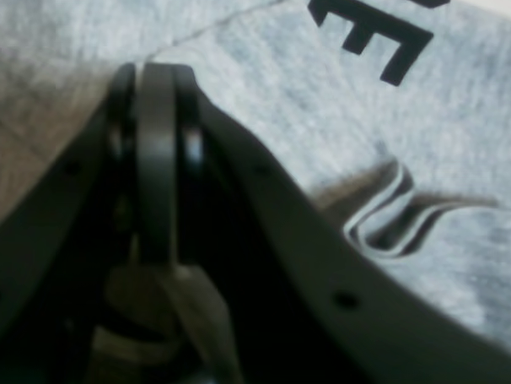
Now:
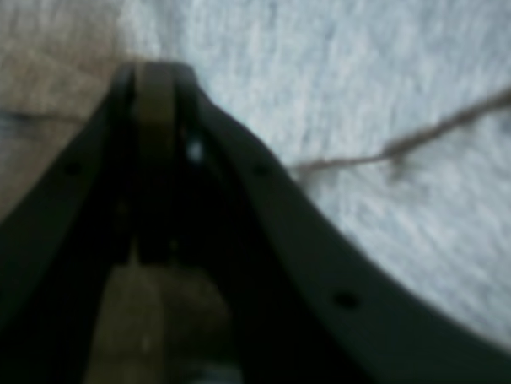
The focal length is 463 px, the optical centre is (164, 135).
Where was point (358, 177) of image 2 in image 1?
hidden
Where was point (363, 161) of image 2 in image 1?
hidden
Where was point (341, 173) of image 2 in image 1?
hidden
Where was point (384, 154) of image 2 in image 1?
hidden
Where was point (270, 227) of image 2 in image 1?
on the gripper
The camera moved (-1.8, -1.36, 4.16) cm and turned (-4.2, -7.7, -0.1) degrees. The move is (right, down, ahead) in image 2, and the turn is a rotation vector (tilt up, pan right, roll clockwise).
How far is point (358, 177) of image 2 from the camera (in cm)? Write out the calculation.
Match in image 1: hidden, so can't triangulate
Depth by eye ~ 12.7 cm
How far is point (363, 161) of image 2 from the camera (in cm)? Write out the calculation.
Match in image 1: hidden, so can't triangulate
Depth by eye ~ 12.8 cm
